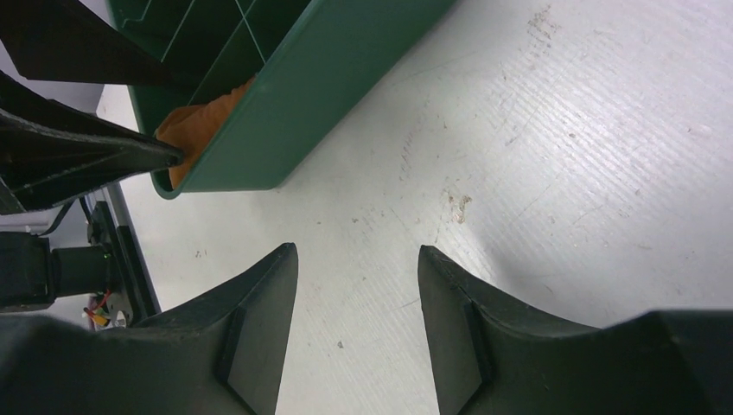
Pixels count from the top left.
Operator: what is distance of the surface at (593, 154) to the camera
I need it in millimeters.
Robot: 166 mm
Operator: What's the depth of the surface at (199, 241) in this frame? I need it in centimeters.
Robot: 37.7 cm
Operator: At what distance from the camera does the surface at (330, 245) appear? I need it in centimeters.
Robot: 26.4 cm
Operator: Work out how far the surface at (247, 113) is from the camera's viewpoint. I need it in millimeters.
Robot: 196 mm
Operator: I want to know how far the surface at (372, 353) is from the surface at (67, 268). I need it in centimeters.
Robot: 43.2 cm
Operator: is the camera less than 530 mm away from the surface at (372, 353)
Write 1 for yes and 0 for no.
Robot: 1
